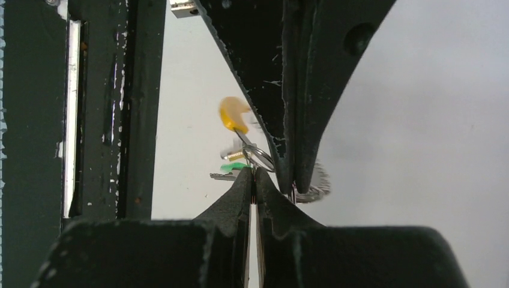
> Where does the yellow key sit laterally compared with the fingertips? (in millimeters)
27mm to the left
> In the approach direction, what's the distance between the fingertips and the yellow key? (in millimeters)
about 176mm
